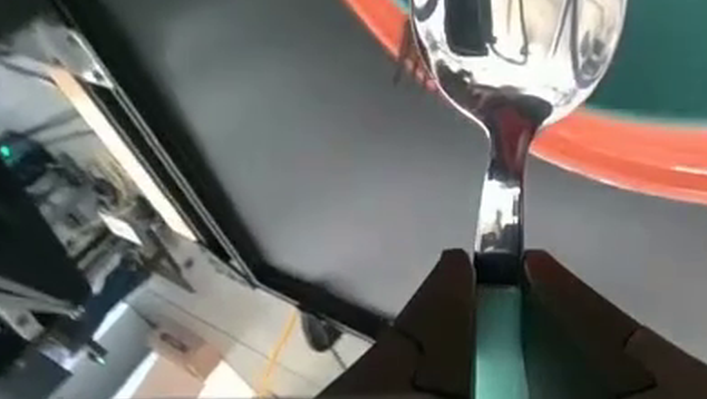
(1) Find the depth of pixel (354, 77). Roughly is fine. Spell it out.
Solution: Thirty-one centimetres.
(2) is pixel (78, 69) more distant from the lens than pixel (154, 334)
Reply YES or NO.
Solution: NO.
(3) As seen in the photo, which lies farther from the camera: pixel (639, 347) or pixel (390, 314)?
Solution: Pixel (390, 314).
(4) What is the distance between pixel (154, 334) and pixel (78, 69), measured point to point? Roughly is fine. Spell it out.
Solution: Four hundred seventy-three centimetres.
